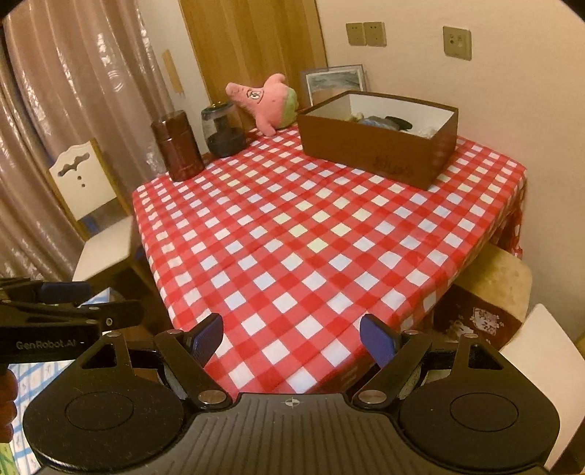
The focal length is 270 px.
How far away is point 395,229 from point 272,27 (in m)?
0.817

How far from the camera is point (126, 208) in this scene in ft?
4.379

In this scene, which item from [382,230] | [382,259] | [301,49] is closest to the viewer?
[382,259]

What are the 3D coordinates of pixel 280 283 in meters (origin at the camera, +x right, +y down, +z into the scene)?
(-0.017, 0.047, 0.413)

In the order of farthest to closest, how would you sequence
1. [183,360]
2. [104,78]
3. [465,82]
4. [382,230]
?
1. [104,78]
2. [465,82]
3. [382,230]
4. [183,360]

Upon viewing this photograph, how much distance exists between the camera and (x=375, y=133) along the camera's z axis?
0.494m

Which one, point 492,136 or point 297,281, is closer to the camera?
point 297,281

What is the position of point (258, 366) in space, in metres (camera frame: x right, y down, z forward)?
(-0.042, 0.143, 0.322)

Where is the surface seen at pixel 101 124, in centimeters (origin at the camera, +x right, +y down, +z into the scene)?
(-108.3, -73.0, 114.3)

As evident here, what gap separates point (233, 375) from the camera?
0.318 meters

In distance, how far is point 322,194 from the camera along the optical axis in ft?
1.819

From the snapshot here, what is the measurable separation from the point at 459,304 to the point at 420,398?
668mm

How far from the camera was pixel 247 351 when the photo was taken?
1.116 ft

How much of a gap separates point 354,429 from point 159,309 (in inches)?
60.49

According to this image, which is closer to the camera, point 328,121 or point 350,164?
point 328,121

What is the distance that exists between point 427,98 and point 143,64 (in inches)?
58.11

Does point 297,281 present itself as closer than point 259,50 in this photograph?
Yes

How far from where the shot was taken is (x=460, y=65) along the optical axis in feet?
1.638

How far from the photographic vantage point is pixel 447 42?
47.9cm

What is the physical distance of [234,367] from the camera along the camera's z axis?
32.6 cm

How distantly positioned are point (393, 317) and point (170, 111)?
1.593 meters

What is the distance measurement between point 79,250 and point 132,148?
75.6 centimetres

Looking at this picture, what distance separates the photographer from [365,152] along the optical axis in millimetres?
548
